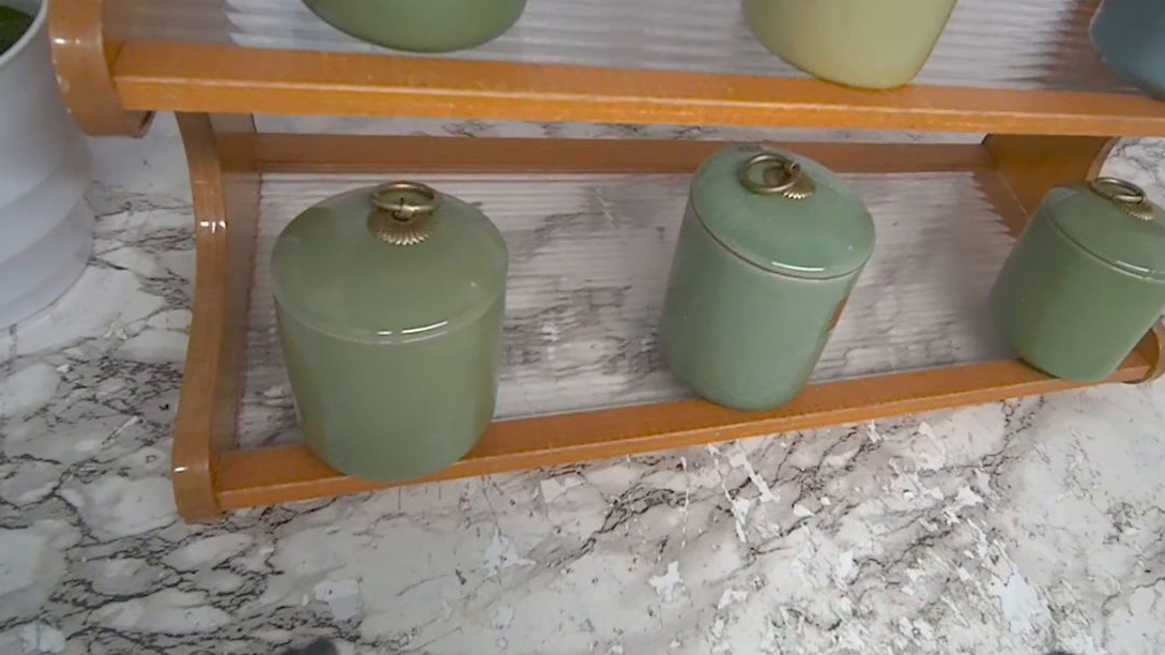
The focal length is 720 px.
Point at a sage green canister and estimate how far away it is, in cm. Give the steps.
Location: (394, 261)
Endpoints: (376, 187), (423, 476)
Size in the image = √((423 - 376)² + (476 - 187)²) = 293 px
True size ≈ 9.9 cm
Distance = focal length × true size / size in the image = 720 × 9.9 / 293 = 24.3 cm
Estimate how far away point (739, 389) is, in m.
0.318
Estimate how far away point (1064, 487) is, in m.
0.378
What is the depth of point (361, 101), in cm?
20.0
